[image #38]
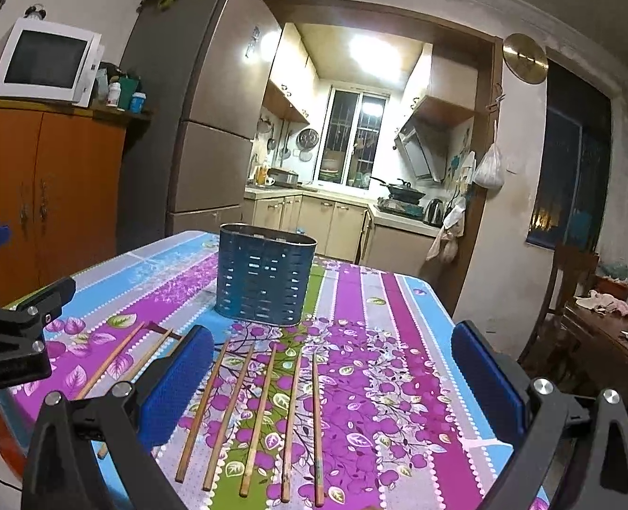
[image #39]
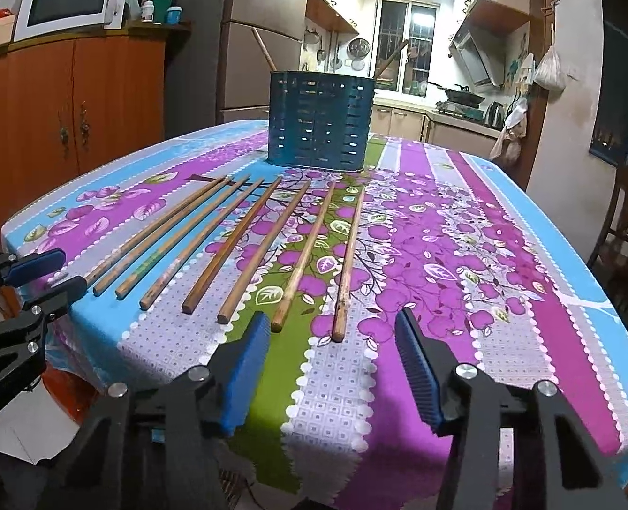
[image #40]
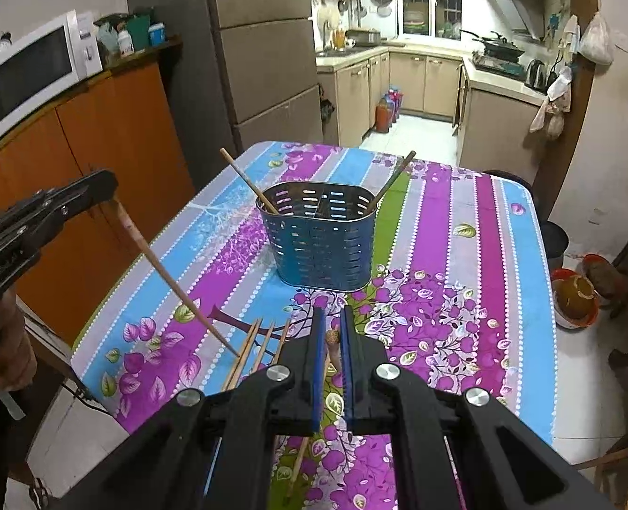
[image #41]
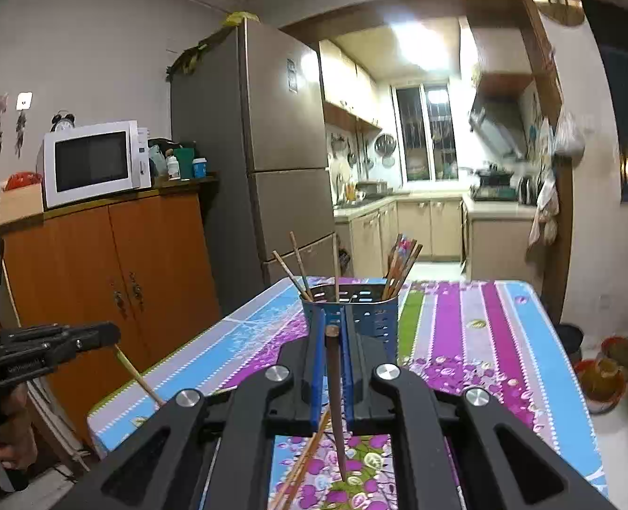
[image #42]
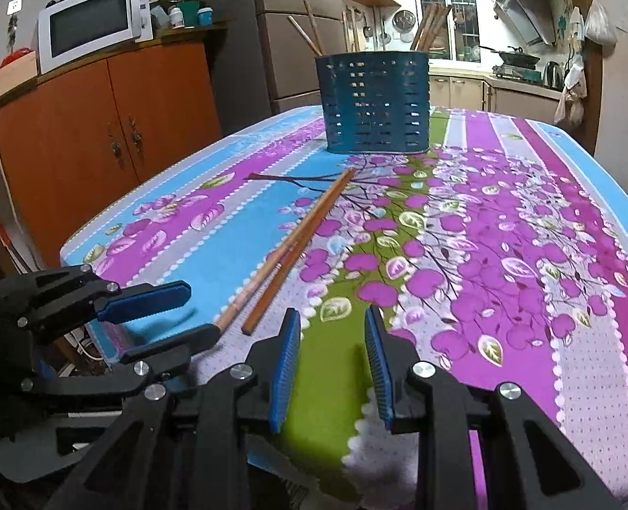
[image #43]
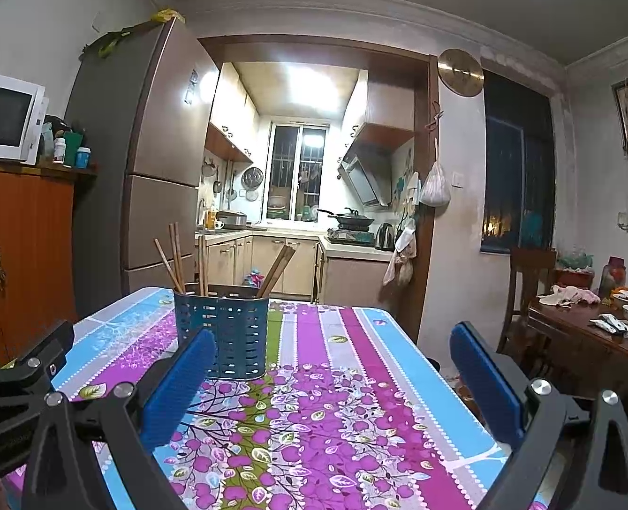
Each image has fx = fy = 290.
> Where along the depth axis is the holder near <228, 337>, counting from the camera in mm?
Maybe 414mm.
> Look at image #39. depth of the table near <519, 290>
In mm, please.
194mm.
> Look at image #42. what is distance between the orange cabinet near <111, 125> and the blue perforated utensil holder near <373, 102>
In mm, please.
About 822mm apart.
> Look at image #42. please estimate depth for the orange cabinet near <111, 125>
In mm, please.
Roughly 669mm from the viewpoint.
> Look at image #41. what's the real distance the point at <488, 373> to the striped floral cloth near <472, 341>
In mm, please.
They're about 100mm apart.
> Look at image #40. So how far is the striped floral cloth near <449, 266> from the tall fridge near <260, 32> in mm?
It comes to 988mm.
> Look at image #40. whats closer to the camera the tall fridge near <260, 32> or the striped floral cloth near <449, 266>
Should be the striped floral cloth.
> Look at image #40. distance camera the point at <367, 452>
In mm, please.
I'd say 270mm.
